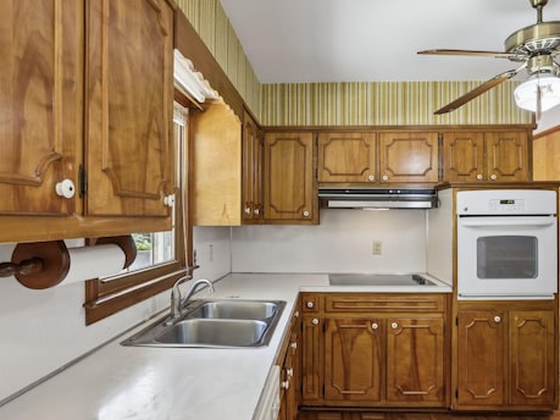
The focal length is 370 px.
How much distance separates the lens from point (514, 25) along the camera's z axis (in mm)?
2062

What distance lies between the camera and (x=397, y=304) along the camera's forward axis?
2553mm

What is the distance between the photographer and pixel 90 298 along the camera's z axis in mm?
1343

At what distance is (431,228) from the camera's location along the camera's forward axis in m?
3.02

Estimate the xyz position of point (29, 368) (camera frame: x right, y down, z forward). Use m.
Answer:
(-0.69, 0.44, 1.08)

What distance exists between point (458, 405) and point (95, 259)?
100 inches

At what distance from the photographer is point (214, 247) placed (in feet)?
9.28

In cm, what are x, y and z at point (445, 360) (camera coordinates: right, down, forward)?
(117, 106, 250)

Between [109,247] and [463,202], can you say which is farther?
[463,202]

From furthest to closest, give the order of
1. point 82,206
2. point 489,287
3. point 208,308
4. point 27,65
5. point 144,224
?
point 489,287, point 208,308, point 144,224, point 82,206, point 27,65

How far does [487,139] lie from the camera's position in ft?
9.27

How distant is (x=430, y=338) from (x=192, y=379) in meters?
1.95

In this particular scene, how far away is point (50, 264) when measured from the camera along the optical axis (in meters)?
0.95

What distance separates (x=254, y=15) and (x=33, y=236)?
1.81m

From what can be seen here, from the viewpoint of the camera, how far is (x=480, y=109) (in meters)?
2.86

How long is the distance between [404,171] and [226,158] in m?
1.41

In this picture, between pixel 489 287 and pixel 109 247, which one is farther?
pixel 489 287

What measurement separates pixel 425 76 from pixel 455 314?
1.78m

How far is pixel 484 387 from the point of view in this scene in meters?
2.43

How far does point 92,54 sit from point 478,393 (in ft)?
9.42

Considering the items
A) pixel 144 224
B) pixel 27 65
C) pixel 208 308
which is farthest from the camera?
pixel 208 308

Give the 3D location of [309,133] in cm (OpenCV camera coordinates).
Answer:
(24, -60, 300)
